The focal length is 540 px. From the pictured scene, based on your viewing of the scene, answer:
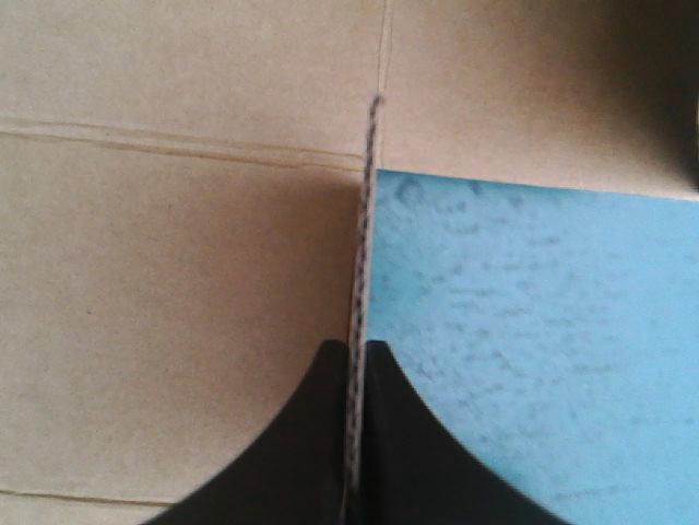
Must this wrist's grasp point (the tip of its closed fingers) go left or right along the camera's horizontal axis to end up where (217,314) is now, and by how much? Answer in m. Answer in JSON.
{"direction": "left", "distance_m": 0.046}

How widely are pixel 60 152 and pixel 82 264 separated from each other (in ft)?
0.118

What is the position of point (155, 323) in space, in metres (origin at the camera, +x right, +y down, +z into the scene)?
(-0.064, 0.029, 0.181)

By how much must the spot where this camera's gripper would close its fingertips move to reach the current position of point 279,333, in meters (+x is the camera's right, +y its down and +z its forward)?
(-0.025, 0.001, 0.064)

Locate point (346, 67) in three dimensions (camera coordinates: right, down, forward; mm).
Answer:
(-1, -57, 183)

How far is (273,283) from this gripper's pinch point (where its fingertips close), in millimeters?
70

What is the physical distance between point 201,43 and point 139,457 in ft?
0.457

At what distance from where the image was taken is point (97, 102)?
172 mm

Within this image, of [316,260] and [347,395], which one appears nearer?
[347,395]

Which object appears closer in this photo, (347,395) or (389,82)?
(347,395)

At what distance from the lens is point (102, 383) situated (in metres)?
0.180

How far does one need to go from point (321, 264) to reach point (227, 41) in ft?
0.260

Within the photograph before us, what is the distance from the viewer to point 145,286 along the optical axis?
0.179 metres

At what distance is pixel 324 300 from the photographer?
187 mm

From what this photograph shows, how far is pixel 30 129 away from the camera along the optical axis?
0.557ft

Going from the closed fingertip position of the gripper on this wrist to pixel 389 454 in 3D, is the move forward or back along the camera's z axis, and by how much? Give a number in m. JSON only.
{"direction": "back", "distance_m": 0.046}

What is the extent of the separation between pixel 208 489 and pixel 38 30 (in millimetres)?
159

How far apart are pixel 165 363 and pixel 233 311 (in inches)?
1.11

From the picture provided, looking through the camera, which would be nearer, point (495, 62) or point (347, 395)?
point (347, 395)

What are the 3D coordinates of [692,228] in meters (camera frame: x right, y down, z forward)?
(0.122, -0.003, 0.194)

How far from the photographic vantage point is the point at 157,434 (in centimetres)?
18.5

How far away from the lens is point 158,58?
0.567 ft

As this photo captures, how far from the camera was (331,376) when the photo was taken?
10.0cm

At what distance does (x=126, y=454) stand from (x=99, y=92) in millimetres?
120

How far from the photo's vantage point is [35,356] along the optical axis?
0.177 meters
